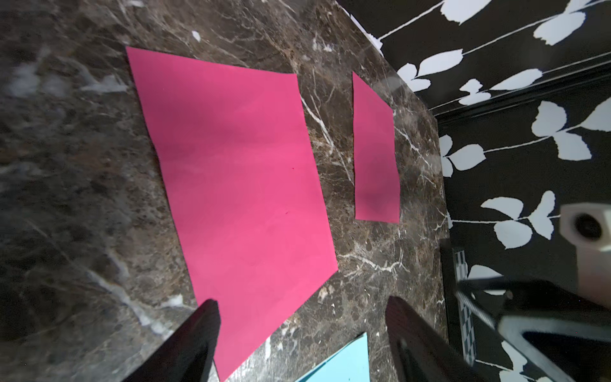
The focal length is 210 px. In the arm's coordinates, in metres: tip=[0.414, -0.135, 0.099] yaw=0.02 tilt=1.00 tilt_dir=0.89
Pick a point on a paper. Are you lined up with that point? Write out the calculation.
Paper: pixel (223, 114)
Going straight down, the gripper lands at: (219, 281)
Error right in the picture ~ -0.009 m
Error up in the picture ~ 0.116 m
Picture right, in the arm's axes = (cos(yaw), sin(yaw)) = (cos(0.02), sin(0.02)) = (1.000, 0.020)
Picture up, in the arm's axes = (-sin(yaw), cos(yaw)) = (-0.020, 1.000)
Move = error right * picture right + error up * picture up = -0.009 * (1.000, 0.020) + 0.116 * (-0.020, 1.000) = (-0.011, 0.116) m
Goal = tip + move = (0.414, -0.135) + (-0.011, 0.116) = (0.403, -0.019) m
Length of the move = sqrt((-0.011)**2 + 0.116**2) = 0.117 m
Lined up (within 0.02 m)? 0.117 >= 0.02, so no
